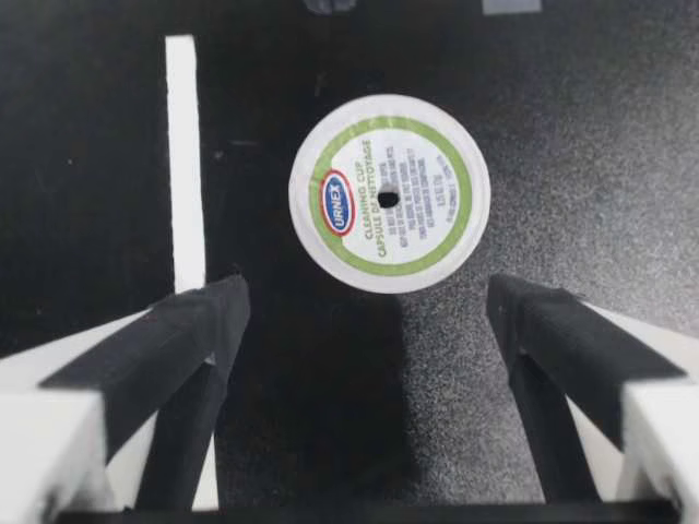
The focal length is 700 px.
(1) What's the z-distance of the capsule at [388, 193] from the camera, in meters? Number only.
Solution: 0.204
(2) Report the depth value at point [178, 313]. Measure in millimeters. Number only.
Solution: 97
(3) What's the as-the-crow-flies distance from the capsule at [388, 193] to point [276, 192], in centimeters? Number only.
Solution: 3.3
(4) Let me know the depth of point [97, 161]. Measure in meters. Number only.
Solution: 0.208
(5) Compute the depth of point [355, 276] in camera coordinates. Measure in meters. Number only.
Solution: 0.202
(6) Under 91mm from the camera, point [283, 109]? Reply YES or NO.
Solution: NO
